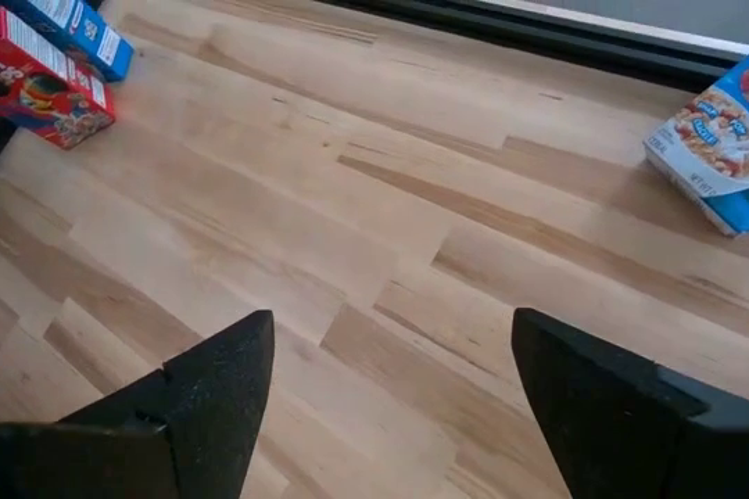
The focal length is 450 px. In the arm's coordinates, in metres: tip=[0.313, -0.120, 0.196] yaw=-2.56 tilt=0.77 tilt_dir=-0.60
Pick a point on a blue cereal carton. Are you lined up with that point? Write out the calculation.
Blue cereal carton: at (717, 147)
Going straight down, the gripper lands at: (483, 378)
Gap right in the image ≈ 0.140 m
Gap up in the image ≈ 0.116 m
Image right, in the arm's axes = (cos(yaw), sin(yaw)) = (cos(-2.56), sin(-2.56)) = (-0.836, -0.549)
Image up, in the arm's axes = (-sin(yaw), cos(yaw)) = (0.549, -0.836)
Move = gap right × image right + gap up × image up = 0.140 × (-0.836, -0.549) + 0.116 × (0.549, -0.836) = (-0.053, -0.174) m
Goal = tip + move = (0.313, -0.120) + (-0.053, -0.174) = (0.260, -0.294) m
Distance to move = √((-0.053)² + (-0.174)²) = 0.182 m
Lined up (within 0.02 m)? 0.182 ≥ 0.02, so no
